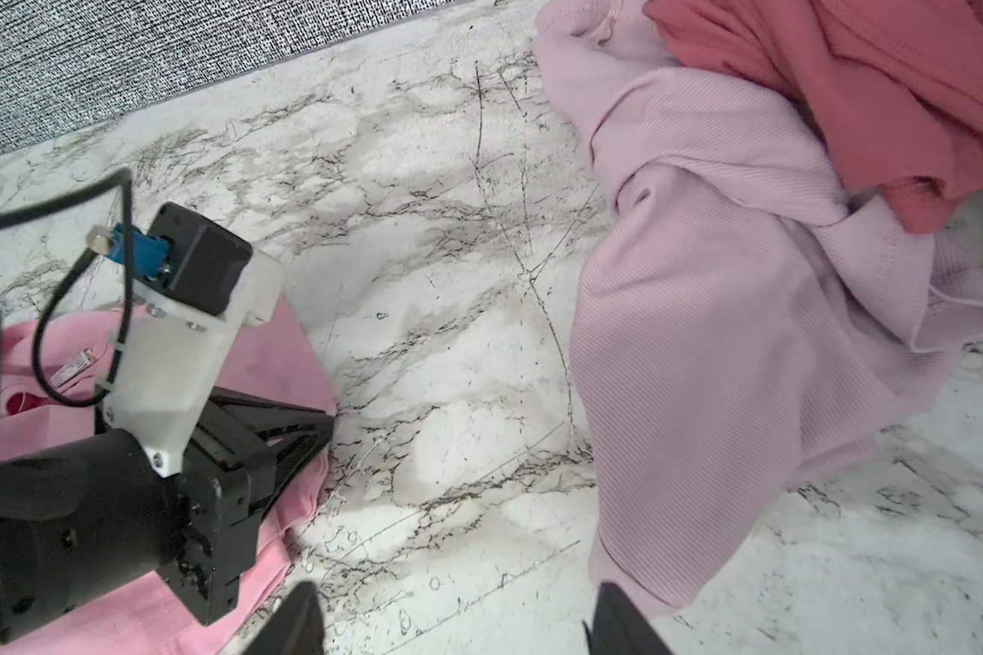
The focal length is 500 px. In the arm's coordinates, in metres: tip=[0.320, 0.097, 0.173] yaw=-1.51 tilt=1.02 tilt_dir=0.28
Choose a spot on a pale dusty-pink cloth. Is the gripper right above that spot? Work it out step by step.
Pale dusty-pink cloth: pixel (777, 322)
Where the gripper would land: (574, 621)
Offset right in the picture ≈ 0.105 m
Offset up in the picture ≈ 0.104 m
Picture right, in the arm's axes = (cos(yaw), sin(yaw)) = (cos(-1.51), sin(-1.51)) = (0.061, -0.998)
Picture up, in the arm's axes = (-sin(yaw), cos(yaw)) = (0.998, 0.061)
Move = offset right × picture right + offset up × picture up = 0.105 × (0.061, -0.998) + 0.104 × (0.998, 0.061) = (0.110, -0.098) m
Target = tip + move = (0.320, 0.097) + (0.110, -0.098) = (0.430, -0.001) m
Distance to move = √(0.110² + (-0.098)²) = 0.147 m
Lined up (within 0.02 m)? 0.147 ≥ 0.02, so no
